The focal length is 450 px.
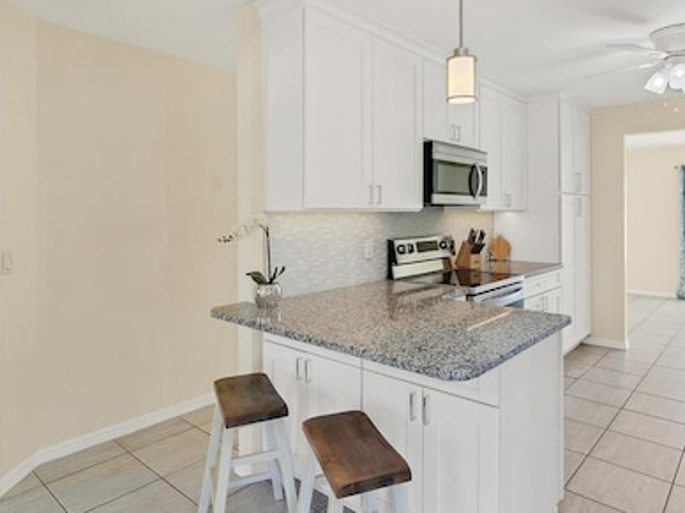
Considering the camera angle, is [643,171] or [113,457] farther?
[643,171]

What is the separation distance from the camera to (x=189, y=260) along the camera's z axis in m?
3.38

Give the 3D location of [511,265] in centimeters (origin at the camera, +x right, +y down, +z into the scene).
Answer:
(152, 7, 397)

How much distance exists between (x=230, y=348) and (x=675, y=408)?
3285 millimetres

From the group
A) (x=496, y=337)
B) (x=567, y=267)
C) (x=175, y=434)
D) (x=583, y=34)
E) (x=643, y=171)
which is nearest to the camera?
(x=496, y=337)

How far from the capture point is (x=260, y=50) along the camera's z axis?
2.36 m

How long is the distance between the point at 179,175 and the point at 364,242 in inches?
54.9

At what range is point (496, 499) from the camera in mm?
1580

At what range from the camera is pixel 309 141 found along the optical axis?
2233 millimetres

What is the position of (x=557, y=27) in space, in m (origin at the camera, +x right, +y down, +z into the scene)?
(1.28, -1.37, 2.48)

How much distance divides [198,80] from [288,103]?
4.50 ft

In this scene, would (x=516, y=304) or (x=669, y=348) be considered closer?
(x=516, y=304)

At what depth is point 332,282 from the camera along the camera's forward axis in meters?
2.81

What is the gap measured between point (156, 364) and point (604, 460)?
2843 millimetres

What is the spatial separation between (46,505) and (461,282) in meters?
2.50

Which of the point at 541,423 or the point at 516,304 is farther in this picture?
the point at 516,304

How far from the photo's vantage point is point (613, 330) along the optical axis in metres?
4.55

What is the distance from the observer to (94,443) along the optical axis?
9.91ft

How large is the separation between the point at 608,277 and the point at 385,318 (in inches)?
143

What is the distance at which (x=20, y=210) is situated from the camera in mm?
2586

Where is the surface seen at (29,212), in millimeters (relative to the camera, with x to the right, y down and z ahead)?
(-1698, -259, 2647)

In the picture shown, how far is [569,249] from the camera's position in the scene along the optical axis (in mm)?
4218

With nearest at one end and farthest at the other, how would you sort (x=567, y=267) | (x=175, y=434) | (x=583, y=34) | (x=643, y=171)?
1. (x=583, y=34)
2. (x=175, y=434)
3. (x=567, y=267)
4. (x=643, y=171)
